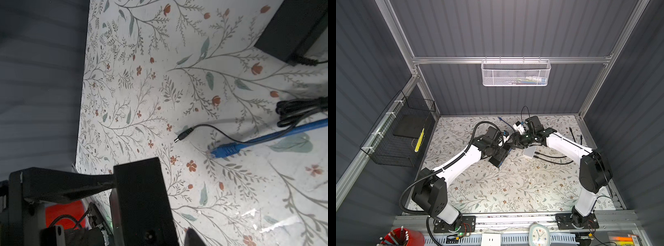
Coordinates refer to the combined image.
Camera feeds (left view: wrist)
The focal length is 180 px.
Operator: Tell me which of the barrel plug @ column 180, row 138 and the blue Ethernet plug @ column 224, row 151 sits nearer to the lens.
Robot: Of the barrel plug @ column 180, row 138 and the blue Ethernet plug @ column 224, row 151, the shallower in depth is the blue Ethernet plug.
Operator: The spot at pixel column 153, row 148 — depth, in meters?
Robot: The spot at pixel column 153, row 148 sits 0.336 m from the camera.
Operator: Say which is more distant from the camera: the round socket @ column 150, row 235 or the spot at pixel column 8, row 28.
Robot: Of the round socket @ column 150, row 235 and the spot at pixel column 8, row 28, the one farther from the camera is the spot at pixel column 8, row 28.
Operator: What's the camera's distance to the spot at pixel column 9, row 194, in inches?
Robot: The spot at pixel column 9, row 194 appears at a camera distance of 4.2 in.
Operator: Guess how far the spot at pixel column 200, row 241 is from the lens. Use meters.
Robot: The depth of the spot at pixel column 200, row 241 is 0.082 m.
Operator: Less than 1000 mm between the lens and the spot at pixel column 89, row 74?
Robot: Yes.
